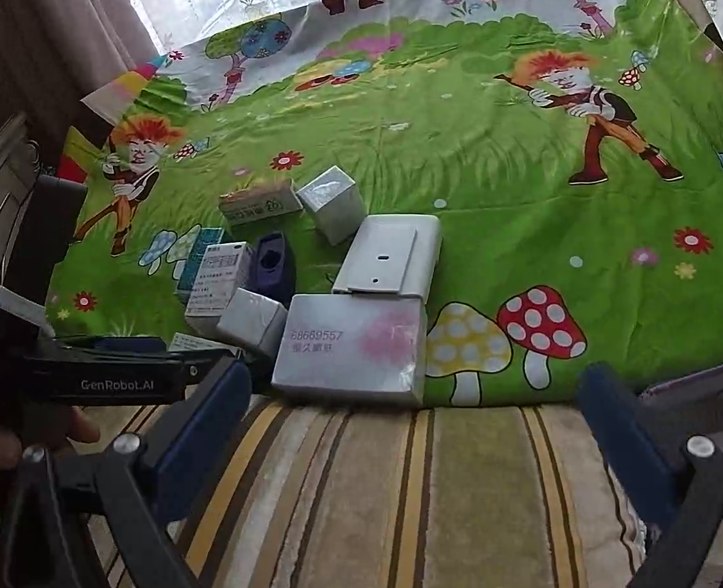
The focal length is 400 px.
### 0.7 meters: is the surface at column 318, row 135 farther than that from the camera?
no

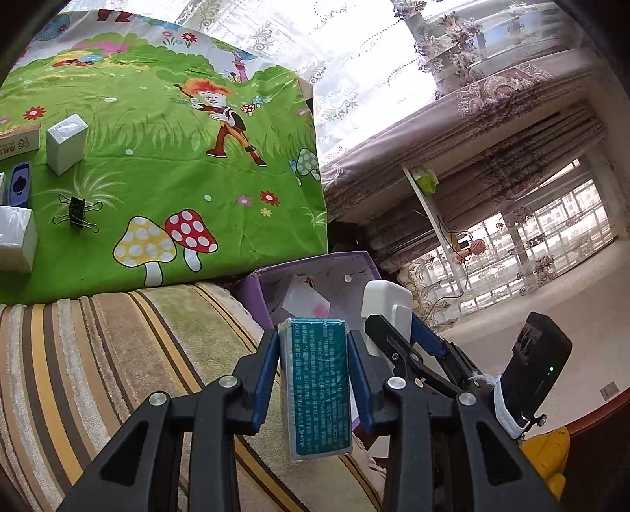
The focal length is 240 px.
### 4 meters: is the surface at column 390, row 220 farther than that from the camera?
no

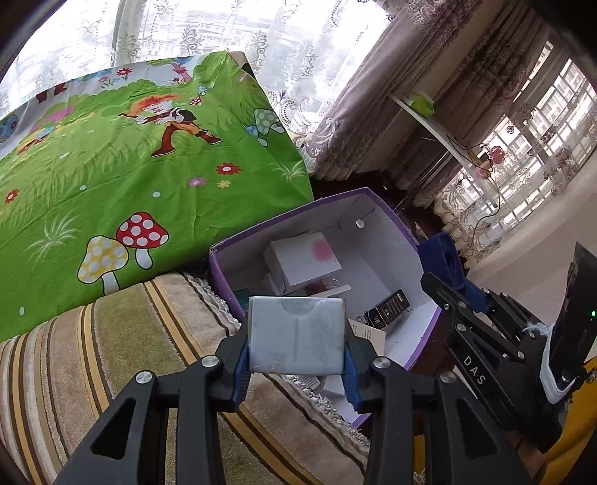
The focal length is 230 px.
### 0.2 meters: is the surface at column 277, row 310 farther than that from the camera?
no

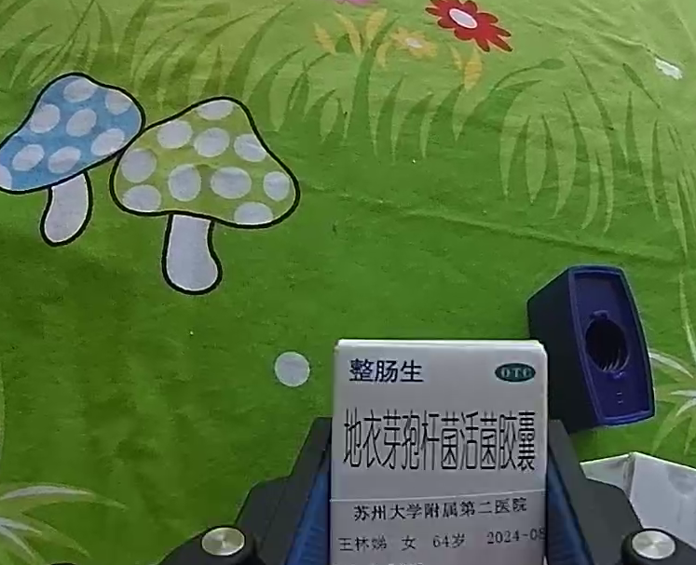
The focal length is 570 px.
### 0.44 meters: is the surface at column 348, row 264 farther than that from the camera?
no

